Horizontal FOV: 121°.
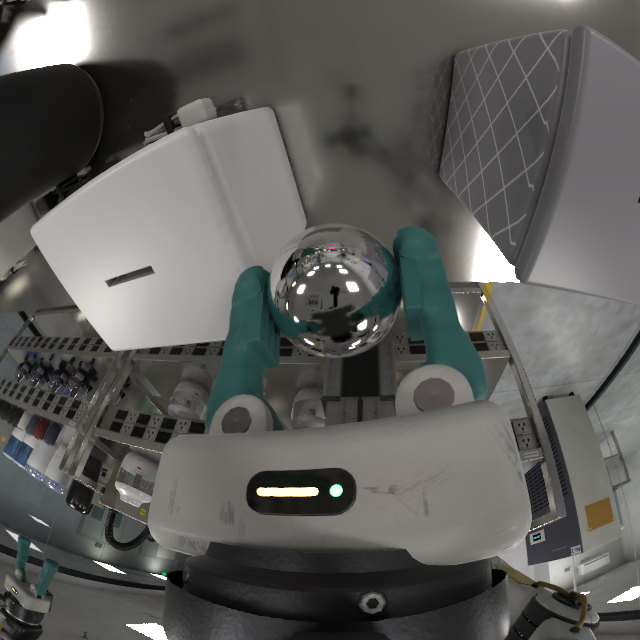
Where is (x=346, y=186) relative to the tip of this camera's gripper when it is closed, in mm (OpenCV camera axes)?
(21, -117, 168)

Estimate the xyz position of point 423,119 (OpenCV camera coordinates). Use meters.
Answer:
(0.098, -0.190, 0.231)

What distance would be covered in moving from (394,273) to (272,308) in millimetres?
42

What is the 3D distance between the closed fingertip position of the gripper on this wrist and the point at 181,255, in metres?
0.093

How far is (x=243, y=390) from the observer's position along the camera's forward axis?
0.085m

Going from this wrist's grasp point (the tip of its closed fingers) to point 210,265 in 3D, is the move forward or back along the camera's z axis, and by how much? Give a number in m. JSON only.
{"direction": "forward", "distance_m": 0.039}

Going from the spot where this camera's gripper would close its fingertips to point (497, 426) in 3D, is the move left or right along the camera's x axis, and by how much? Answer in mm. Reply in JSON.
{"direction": "right", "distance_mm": 22}

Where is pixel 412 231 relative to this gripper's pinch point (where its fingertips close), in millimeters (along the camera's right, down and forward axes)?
(27, -11, -21)

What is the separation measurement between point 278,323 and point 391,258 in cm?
4.4

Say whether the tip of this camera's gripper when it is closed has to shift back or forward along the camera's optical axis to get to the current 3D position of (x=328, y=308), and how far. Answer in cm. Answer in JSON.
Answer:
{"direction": "back", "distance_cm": 3.3}

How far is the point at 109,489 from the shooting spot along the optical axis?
101.1 centimetres

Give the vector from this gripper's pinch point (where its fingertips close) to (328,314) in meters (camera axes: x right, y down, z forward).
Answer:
(-0.003, 0.019, -0.032)

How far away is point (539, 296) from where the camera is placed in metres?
1.554

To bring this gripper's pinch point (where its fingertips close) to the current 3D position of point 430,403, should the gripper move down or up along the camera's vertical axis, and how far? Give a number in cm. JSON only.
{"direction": "down", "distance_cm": 3.9}

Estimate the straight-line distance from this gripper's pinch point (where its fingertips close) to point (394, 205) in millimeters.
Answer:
216

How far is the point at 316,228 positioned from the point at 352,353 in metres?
0.044

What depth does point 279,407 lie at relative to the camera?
1.482 meters

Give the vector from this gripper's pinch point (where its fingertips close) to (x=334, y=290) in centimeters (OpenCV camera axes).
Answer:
(-0.2, 1.2, -3.4)

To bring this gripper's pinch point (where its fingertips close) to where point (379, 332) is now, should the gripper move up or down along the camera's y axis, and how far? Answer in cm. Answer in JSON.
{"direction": "down", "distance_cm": 2.5}

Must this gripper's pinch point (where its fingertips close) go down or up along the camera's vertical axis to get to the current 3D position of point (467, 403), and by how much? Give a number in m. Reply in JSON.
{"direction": "down", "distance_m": 0.035}
